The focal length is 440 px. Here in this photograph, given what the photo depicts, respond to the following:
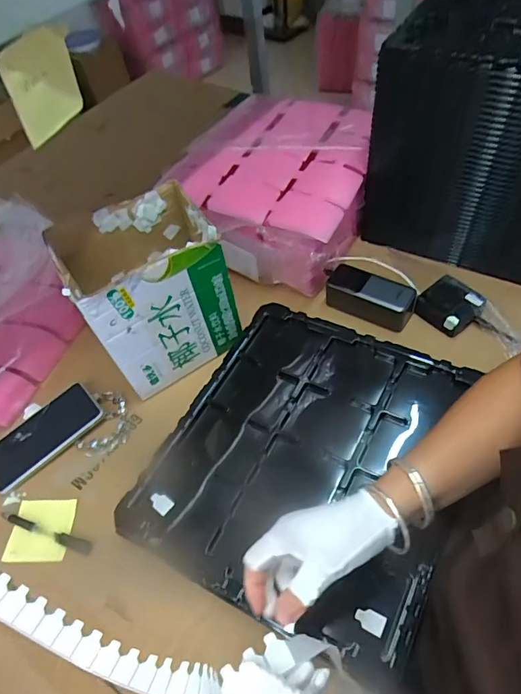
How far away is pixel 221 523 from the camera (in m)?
0.487

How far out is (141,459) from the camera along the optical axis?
1.993 ft

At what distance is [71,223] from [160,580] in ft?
1.465

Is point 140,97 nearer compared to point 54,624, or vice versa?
point 54,624

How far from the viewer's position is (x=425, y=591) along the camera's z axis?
1.358 ft

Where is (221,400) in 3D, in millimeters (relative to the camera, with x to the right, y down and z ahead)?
(-64, 92, 741)

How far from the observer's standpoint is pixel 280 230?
0.636m

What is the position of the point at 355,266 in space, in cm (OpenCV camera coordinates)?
(15.7, -13.1, 73.3)

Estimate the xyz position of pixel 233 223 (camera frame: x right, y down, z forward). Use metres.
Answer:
(-0.040, -0.185, 0.686)

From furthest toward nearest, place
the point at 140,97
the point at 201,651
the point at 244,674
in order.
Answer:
the point at 140,97 > the point at 201,651 > the point at 244,674

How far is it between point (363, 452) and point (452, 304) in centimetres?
28.4

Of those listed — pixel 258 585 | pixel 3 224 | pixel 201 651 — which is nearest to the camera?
pixel 258 585

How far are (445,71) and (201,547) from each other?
63.7 cm

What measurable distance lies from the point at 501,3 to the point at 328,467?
643 mm

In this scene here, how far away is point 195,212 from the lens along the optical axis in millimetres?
583

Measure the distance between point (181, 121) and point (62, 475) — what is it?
1.148m

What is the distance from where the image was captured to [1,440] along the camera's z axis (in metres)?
0.633

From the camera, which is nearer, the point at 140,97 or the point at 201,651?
the point at 201,651

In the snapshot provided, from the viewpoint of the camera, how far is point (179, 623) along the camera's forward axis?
47.5 cm

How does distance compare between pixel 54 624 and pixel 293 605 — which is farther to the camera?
pixel 54 624

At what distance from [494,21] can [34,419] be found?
2.675 ft

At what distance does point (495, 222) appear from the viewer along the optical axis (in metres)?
0.665

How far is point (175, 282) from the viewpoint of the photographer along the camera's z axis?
55.2cm
